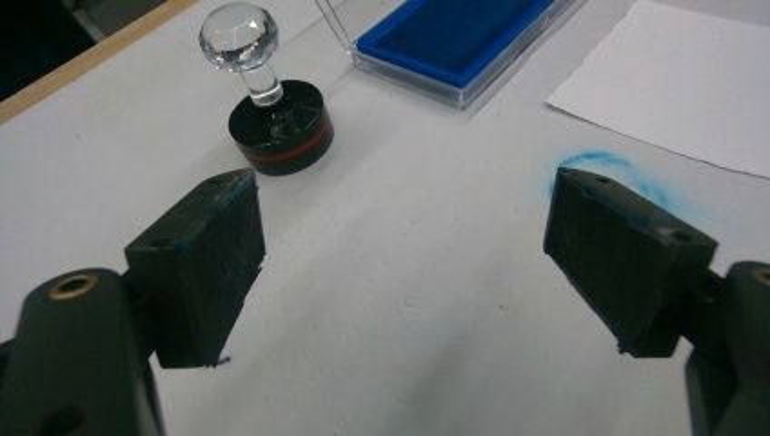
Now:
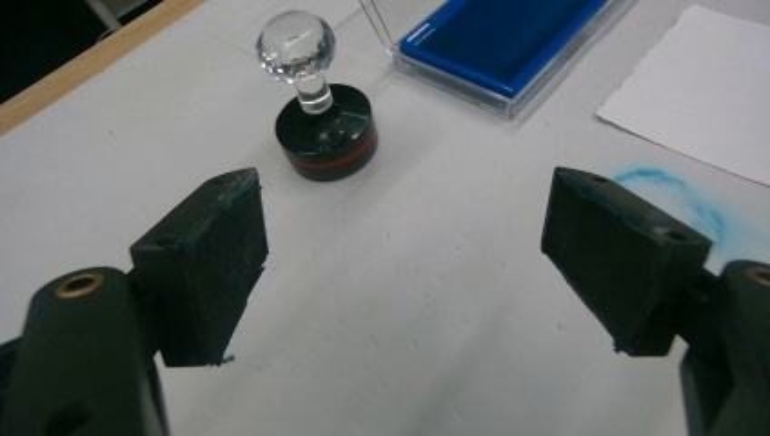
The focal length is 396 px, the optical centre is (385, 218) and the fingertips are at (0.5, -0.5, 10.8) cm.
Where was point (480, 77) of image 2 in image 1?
[432, 69]
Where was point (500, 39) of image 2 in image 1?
[454, 34]
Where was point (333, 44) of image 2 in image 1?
[276, 30]
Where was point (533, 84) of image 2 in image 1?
[484, 75]
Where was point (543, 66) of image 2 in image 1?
[495, 57]
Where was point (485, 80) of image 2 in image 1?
[437, 73]
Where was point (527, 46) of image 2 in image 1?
[479, 40]
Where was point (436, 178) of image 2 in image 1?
[388, 168]
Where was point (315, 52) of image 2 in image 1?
[255, 38]
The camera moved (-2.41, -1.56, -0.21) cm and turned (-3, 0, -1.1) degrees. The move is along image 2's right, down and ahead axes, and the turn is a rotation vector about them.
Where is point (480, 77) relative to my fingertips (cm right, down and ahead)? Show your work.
Match in image 1: (432, 69)
Lens distortion: small
Corrected for the turn = (432, 69) rotated by (3, 0, 1.1) degrees = (436, 46)
Disparity in x = 436 − 480 = -44 px
Pixels from centre = 436 − 385 = 51 px
Depth = (focal length × move right − pixels from centre × move ahead) ÷ disparity = (396 × (-2.41) − 51 × (-0.21)) ÷ (-44) = (-954.36 − (-10.71)) ÷ (-44) = -943.65 ÷ (-44) = 21.4 cm
Right of the camera = (x − centre x) × depth ÷ focal length = (480 − 385) × 21.4 ÷ 396 = 5.1 cm
Down from the camera = (y − centre y) × depth ÷ focal length = (77 − 218) × 21.4 ÷ 396 = -7.6 cm
Offset = (right, down, depth) − fingertips = (5.1, -7.6, 21.4) − (0.5, -0.5, 10.8) = (4.6, -7.1, 10.6) cm
Would the fingertips close on that exact spot? no
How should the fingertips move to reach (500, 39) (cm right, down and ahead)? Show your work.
Match in image 1: (454, 34)
Lens distortion: small
Corrected for the turn = (454, 34) rotated by (3, 0, 1.1) degrees = (460, 10)
Disparity in x = 460 − 500 = -40 px
Pixels from centre = 460 − 385 = 75 px
Depth = (focal length × move right − pixels from centre × move ahead) ÷ disparity = (396 × (-2.41) − 75 × (-0.21)) ÷ (-40) = (-954.36 − (-15.75)) ÷ (-40) = -938.61 ÷ (-40) = 23.5 cm
Right of the camera = (x − centre x) × depth ÷ focal length = (500 − 385) × 23.5 ÷ 396 = 6.8 cm
Down from the camera = (y − centre y) × depth ÷ focal length = (39 − 218) × 23.5 ÷ 396 = -10.6 cm
Offset = (right, down, depth) − fingertips = (6.8, -10.6, 23.5) − (0.5, -0.5, 10.8) = (6.3, -10.1, 12.7) cm
Would the fingertips close on that exact spot? no
